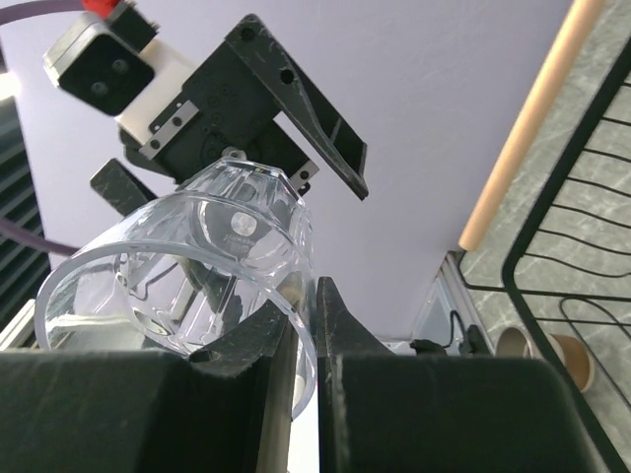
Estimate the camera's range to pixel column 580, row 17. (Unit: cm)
Approximately 26.2 centimetres

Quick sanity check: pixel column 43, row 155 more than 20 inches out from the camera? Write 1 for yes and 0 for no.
1

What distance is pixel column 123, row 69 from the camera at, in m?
Approximately 0.223 metres

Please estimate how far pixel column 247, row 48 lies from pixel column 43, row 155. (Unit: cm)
Approximately 70.1 centimetres

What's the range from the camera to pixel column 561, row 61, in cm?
Approximately 27.7 centimetres

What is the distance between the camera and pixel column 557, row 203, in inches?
Approximately 21.3 inches

